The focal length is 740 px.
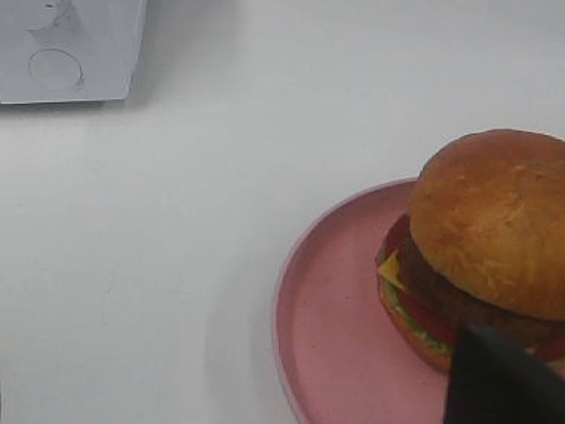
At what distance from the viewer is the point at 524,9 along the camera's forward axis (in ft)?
1.95

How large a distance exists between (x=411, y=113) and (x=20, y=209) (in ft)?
0.88

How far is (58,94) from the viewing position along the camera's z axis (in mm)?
507

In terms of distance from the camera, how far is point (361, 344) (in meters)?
0.38

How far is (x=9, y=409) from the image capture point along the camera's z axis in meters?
0.37

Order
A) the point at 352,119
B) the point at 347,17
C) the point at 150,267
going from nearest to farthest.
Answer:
the point at 150,267, the point at 352,119, the point at 347,17

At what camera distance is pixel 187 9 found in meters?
0.60

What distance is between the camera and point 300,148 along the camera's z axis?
1.620ft

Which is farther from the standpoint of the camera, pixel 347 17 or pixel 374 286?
pixel 347 17

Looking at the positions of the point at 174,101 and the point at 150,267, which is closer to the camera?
the point at 150,267

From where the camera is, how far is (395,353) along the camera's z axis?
38.1 cm

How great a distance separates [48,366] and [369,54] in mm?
325

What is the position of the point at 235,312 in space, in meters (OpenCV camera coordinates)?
(-0.026, 0.055, 0.408)

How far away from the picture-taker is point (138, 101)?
1.742ft

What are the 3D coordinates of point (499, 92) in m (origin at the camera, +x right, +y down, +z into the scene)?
(0.150, -0.084, 0.529)

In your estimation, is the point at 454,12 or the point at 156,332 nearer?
the point at 156,332

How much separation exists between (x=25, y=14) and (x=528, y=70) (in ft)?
1.14

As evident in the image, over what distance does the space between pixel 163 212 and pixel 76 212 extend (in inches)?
2.19

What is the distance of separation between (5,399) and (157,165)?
17.9cm

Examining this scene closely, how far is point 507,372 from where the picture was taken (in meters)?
0.11

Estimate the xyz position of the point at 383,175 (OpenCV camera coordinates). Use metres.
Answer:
(0.064, -0.023, 0.476)

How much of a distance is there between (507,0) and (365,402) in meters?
0.38

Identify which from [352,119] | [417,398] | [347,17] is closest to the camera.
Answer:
[417,398]
